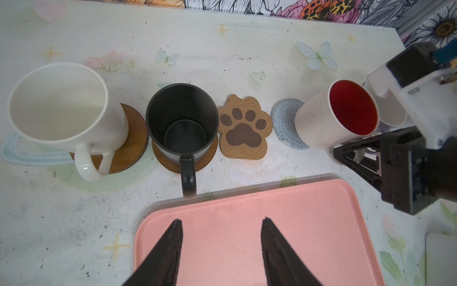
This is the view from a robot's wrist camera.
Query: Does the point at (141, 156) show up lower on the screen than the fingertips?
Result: No.
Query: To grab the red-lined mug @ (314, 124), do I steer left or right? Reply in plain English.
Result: To bring the tool in line with the red-lined mug @ (314, 124), nudge it right.
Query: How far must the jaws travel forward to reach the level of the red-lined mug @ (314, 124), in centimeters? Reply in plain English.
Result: Along where the gripper points, the separation between its tips and the red-lined mug @ (314, 124) is 16.3 centimeters.
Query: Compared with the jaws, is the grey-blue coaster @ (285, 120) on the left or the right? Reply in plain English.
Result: The grey-blue coaster @ (285, 120) lies to the gripper's right.
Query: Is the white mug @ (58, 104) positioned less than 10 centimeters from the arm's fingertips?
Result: no
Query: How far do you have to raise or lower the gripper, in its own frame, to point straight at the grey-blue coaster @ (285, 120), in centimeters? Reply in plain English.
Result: The TCP, moving up or down in the tool frame to center on the grey-blue coaster @ (285, 120), needs to go 2.9 centimeters down.
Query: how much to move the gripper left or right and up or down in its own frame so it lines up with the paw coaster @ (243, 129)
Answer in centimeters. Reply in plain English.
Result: In the tool frame, pointing the fingers straight at the paw coaster @ (243, 129) calls for a shift of 3.7 centimeters to the right and 3.3 centimeters down.
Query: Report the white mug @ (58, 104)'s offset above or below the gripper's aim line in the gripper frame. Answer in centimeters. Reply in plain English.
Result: The TCP, moving up or down in the gripper's own frame to center on the white mug @ (58, 104), needs to go 3.7 centimeters up.
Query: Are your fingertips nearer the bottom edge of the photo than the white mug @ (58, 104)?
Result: Yes.
